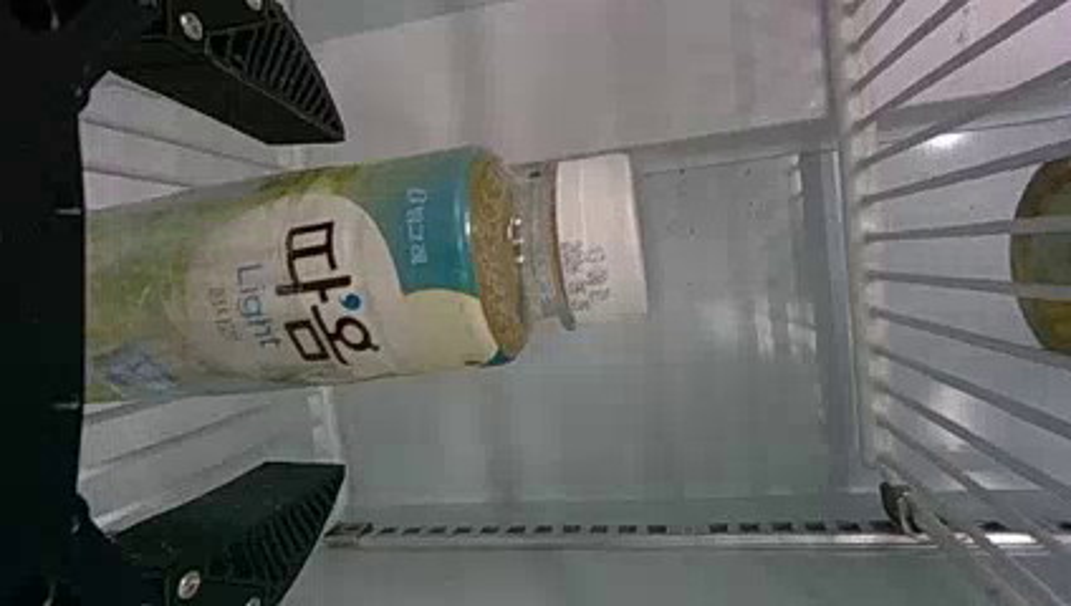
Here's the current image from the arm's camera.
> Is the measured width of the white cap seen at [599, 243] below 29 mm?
yes
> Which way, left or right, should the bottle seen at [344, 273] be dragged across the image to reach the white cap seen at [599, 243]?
right
